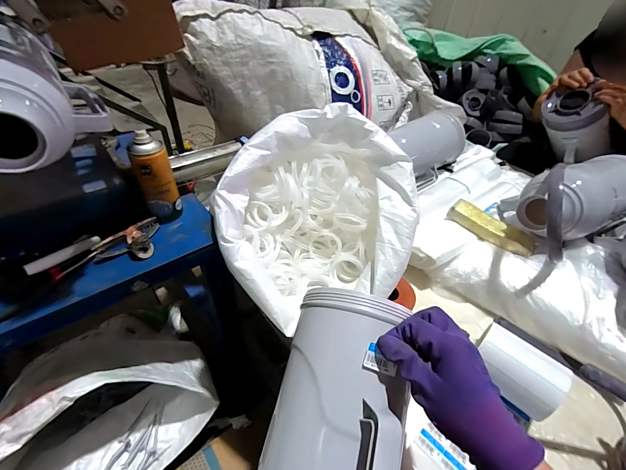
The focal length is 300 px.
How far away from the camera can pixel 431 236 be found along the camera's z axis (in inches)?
25.16

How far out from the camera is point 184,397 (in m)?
0.792

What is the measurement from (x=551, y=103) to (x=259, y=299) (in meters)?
1.000

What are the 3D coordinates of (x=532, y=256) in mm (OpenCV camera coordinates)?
(434, 42, 599)

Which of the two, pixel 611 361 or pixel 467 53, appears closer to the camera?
pixel 611 361

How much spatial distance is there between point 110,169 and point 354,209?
0.478m

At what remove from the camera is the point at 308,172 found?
59.8cm

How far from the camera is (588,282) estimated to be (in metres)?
0.526

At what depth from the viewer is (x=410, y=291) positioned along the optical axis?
562 mm

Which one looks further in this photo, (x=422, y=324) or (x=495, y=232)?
(x=495, y=232)

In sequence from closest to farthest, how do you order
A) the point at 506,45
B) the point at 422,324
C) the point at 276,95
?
the point at 422,324 < the point at 276,95 < the point at 506,45

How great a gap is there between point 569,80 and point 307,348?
1083mm

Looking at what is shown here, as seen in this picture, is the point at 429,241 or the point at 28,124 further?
the point at 429,241

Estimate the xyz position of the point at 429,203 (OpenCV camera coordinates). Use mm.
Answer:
(274, -75, 715)

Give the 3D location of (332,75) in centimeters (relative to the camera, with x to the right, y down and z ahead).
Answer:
(5.1, -40.5, 77.0)

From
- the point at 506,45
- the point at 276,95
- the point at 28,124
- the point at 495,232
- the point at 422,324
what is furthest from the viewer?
the point at 506,45

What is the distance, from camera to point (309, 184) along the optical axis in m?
0.589

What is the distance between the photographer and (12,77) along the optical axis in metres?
0.389

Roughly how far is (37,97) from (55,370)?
574mm

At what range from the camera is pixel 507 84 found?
1560 millimetres

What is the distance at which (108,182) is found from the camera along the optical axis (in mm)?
542

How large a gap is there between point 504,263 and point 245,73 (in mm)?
682

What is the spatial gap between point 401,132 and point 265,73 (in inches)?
16.30
